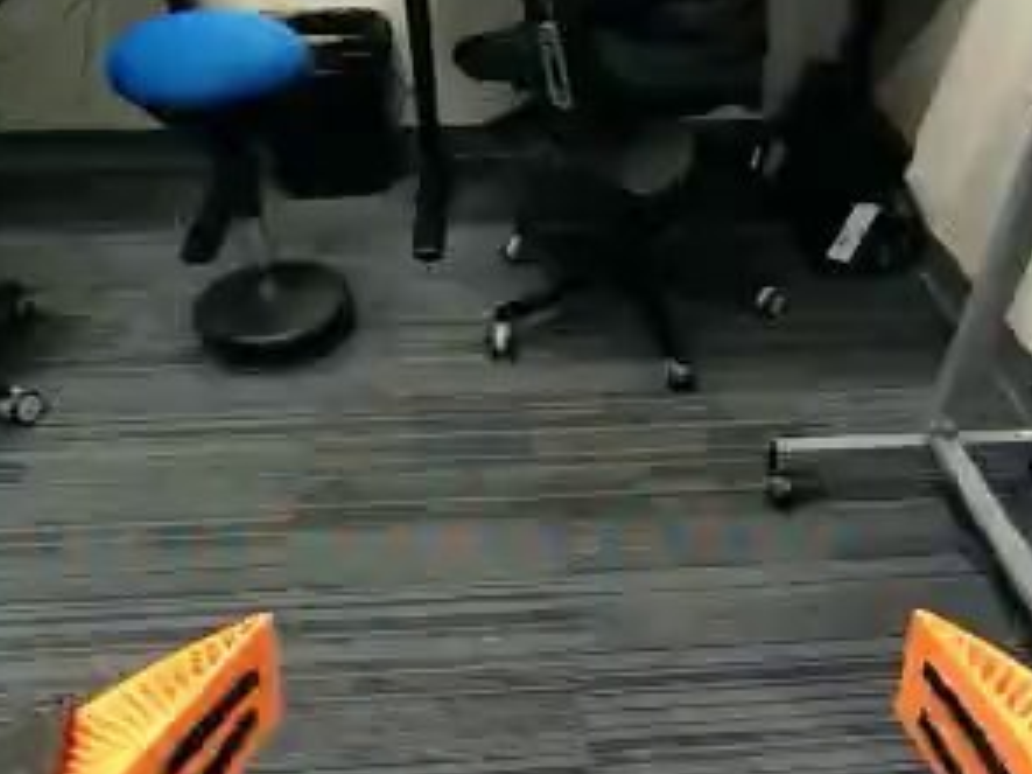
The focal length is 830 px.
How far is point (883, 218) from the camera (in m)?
1.907
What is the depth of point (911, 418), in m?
1.563
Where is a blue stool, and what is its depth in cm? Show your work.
Location: (208, 71)
Opposite edges: (199, 12), (260, 361)
Apparent size = √((260 - 199)² + (361 - 12)²) = 354 px
Actual size ≈ 59.6 cm
Depth = focal length × actual size / apparent size = 830 × 59.6 / 354 = 139.7 cm
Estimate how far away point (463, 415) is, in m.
1.547
